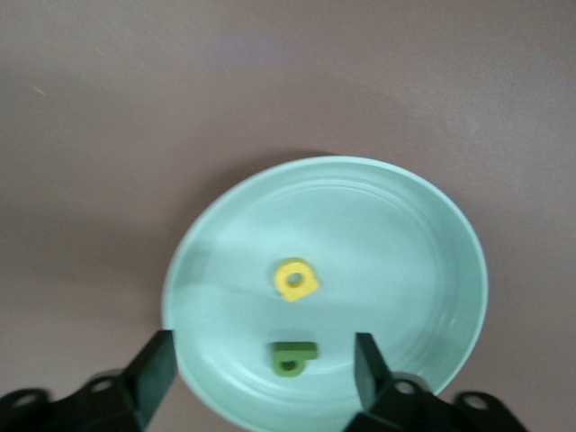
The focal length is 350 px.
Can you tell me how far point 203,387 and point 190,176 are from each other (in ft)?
0.447

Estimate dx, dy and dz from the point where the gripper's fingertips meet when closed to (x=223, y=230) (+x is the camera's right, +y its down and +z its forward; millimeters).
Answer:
(-28, -52, 40)

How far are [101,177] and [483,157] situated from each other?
0.233 metres

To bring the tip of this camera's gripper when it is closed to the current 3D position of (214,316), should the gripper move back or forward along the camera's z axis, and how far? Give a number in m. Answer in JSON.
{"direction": "forward", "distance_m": 0.062}

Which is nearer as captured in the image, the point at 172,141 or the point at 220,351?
the point at 172,141

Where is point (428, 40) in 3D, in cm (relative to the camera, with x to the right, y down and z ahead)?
(7.8, -10.0, 19.5)

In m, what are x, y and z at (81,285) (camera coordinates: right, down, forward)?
(-0.135, 0.044, 0.223)

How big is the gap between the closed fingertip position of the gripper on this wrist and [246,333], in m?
0.075

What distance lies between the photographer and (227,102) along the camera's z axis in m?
0.197

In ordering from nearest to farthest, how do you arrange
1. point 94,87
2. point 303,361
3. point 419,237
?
point 94,87 → point 419,237 → point 303,361

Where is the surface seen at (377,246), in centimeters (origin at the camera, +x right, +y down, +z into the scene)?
(5.6, 1.8, 22.2)

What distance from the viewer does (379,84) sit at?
0.200 metres

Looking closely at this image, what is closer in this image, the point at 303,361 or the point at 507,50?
the point at 507,50

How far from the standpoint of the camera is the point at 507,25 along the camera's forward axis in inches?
7.69

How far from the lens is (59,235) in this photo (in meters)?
0.212

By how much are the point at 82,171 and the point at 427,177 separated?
0.208 metres

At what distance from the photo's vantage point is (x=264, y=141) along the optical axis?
20.4 centimetres

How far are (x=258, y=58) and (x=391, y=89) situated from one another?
3.07 inches

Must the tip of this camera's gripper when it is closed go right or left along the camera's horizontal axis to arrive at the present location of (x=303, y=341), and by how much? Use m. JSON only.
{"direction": "right", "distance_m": 0.020}

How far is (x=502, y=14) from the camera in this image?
194 mm

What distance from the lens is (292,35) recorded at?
0.189 metres

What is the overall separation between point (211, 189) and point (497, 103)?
0.589 ft

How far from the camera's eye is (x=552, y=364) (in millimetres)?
269

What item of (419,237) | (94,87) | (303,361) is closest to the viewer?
(94,87)

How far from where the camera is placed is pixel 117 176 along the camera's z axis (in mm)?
204

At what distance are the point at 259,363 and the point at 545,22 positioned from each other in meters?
0.274
